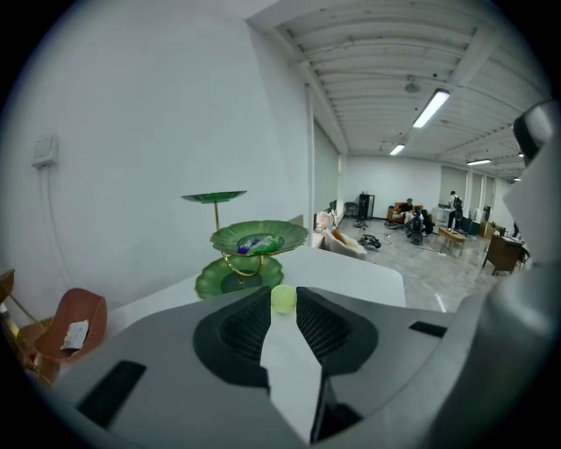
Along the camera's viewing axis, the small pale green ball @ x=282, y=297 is 10.3 centimetres out.
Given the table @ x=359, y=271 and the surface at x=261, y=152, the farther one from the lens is the surface at x=261, y=152.
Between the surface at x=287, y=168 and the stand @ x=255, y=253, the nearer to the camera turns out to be the stand @ x=255, y=253.
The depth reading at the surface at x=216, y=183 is 58.2 centimetres.
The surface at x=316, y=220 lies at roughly 274.6 centimetres from the camera.
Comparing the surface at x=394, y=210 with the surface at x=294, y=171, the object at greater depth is the surface at x=394, y=210.
